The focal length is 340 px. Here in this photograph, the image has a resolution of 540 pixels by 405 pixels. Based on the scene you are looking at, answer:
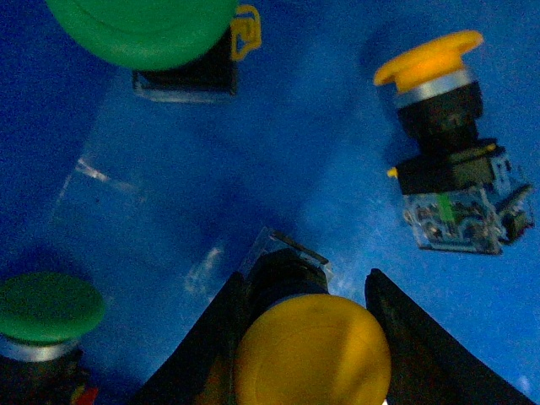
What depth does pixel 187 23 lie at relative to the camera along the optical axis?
0.206 ft

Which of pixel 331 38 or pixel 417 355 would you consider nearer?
pixel 417 355

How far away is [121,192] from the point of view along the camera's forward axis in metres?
0.14

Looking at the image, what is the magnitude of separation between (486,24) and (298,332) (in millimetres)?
157

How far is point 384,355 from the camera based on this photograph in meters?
0.07

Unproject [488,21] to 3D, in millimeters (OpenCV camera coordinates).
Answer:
(96, -81, 146)

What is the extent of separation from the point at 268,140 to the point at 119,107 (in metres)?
0.06

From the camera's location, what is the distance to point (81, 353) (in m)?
0.14

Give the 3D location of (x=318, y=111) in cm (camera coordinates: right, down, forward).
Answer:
(2.1, -4.0, 14.2)

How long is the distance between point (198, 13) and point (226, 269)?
0.342ft

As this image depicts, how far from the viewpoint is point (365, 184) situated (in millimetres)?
148

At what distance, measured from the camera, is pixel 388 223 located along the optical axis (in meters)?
0.15

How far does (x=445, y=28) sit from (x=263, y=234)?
118 millimetres

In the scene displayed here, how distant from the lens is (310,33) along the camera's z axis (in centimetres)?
13.8

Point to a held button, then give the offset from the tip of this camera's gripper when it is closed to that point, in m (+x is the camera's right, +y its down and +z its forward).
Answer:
(45, 308), offset (-0.086, 0.014, 0.014)

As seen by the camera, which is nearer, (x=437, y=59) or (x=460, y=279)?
(x=437, y=59)

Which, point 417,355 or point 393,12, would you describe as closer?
point 417,355

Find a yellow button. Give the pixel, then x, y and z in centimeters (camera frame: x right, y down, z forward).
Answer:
[311,359], at (0.9, 3.2, 7.1)

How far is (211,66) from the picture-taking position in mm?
104
